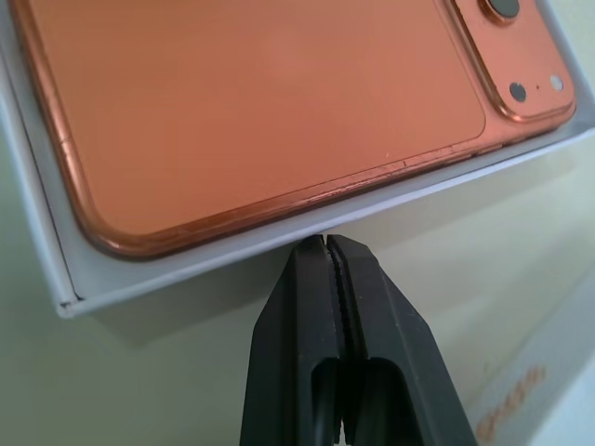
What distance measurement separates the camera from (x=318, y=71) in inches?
3.76

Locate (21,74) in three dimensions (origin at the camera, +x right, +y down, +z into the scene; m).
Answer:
(-0.057, -0.031, 0.076)

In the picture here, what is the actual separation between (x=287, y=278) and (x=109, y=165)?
43 mm

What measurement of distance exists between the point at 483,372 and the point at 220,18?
0.126m

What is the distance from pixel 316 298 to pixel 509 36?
0.391 feet

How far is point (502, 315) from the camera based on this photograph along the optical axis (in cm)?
12.2

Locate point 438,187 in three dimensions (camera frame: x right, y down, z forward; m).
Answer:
(0.040, -0.010, 0.101)

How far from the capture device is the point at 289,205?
0.085 m

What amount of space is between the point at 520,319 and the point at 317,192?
0.295 feet

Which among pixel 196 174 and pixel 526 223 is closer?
pixel 196 174

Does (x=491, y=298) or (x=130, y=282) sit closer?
(x=130, y=282)

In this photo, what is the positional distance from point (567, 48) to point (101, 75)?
0.161 m

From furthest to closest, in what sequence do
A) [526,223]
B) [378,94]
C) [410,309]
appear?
[526,223]
[378,94]
[410,309]

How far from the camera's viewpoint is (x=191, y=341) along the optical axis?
8.8 cm

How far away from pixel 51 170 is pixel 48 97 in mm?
15

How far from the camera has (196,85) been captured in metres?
0.084

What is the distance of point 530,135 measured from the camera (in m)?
0.121

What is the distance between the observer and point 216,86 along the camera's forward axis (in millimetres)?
86

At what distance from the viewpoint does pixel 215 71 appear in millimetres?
86

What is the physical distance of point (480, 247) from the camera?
12.8 cm

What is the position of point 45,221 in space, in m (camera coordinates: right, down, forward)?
(-0.048, 0.000, 0.070)

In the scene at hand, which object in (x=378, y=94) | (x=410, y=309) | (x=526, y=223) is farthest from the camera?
(x=526, y=223)

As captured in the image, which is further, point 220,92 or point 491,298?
point 491,298
